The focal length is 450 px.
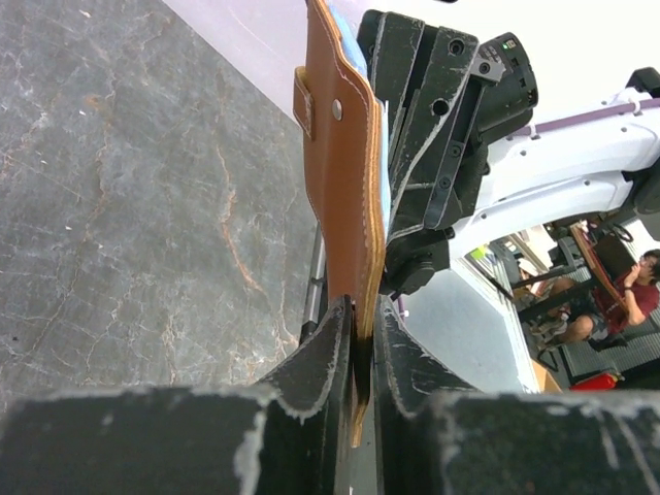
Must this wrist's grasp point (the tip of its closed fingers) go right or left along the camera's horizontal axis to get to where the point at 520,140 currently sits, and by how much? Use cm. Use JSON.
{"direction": "right", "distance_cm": 14.9}

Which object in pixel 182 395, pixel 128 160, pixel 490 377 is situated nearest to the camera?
pixel 182 395

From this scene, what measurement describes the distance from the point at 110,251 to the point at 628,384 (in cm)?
422.2

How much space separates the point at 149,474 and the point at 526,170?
1.298ft

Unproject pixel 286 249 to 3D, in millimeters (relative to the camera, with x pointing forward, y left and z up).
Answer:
(505, 48, -2)

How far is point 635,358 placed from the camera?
11.172ft

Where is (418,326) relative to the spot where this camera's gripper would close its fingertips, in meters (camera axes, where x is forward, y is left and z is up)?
(0.481, -0.116, -0.094)

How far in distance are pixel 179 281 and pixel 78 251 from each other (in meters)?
0.077

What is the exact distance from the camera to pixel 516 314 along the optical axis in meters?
1.003

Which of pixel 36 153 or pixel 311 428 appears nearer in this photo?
pixel 311 428

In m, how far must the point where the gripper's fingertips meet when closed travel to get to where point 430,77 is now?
0.125

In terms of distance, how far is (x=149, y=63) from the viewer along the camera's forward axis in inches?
19.81

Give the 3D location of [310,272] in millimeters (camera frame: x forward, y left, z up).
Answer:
(513, 21, -29)

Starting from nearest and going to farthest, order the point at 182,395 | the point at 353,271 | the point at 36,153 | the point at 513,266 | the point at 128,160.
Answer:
the point at 182,395 → the point at 353,271 → the point at 36,153 → the point at 128,160 → the point at 513,266

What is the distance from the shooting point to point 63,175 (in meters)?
0.352

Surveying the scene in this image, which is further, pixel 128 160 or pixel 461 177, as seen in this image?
pixel 128 160

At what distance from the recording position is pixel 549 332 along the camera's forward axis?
331.3cm

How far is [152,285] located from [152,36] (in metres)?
0.331

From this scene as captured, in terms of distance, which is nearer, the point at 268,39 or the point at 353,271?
the point at 353,271

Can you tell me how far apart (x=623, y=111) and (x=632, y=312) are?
11.188ft

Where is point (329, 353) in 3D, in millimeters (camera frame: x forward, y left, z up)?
(94, 0, -22)

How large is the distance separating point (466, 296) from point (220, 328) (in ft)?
1.868

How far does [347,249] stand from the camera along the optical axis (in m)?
0.144

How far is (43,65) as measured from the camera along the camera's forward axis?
0.396 meters

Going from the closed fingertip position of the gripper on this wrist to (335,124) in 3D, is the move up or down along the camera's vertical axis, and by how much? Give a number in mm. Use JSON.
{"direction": "up", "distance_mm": 59}

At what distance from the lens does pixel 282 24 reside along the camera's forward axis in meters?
0.632

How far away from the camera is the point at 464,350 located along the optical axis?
0.700 meters
